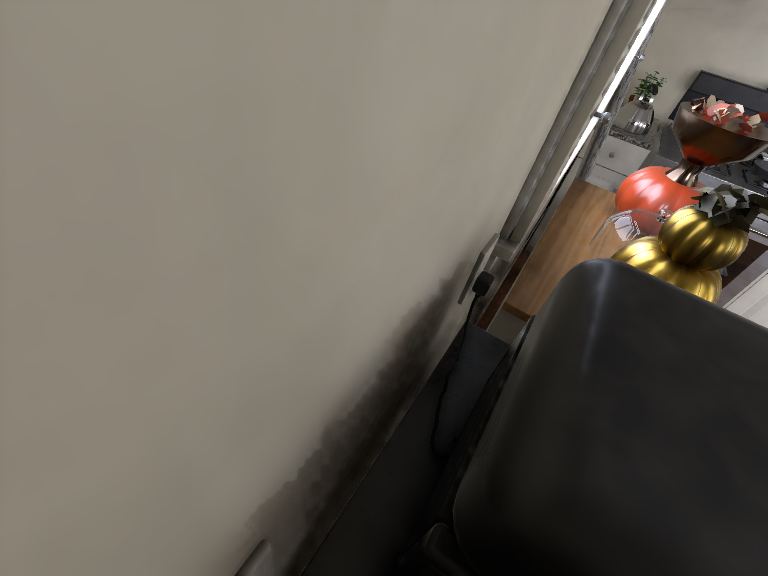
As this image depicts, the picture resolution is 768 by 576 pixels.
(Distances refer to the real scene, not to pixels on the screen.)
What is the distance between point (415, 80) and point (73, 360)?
0.418 ft

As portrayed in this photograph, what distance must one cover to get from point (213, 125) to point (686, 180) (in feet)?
4.723

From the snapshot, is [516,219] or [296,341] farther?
[516,219]

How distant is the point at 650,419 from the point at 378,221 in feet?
0.854

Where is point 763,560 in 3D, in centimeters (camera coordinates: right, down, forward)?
(22.3, 16.0, 22.5)

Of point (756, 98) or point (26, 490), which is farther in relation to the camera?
point (756, 98)

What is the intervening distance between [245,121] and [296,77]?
0.017 m

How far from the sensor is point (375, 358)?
1.020 ft

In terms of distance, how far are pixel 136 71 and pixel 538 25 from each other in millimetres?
256

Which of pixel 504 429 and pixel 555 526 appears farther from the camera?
pixel 504 429

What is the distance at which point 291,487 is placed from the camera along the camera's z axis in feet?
0.926

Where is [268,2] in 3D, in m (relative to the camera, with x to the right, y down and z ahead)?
(-0.021, -0.053, 0.071)

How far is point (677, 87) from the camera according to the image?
2.239m

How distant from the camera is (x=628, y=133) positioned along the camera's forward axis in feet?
6.695

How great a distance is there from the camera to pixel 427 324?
18.80 inches

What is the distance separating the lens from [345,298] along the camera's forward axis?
18.3 cm

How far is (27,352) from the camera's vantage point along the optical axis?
6.5 centimetres

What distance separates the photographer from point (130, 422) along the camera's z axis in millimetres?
96

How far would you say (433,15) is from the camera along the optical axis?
124 mm

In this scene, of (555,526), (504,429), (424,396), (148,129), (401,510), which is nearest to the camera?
(148,129)

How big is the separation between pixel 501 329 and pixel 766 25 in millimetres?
2390

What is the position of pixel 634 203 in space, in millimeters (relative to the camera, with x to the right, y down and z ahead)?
(775, -261, 1187)

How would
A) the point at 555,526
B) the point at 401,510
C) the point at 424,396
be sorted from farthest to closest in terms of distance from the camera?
the point at 424,396, the point at 401,510, the point at 555,526
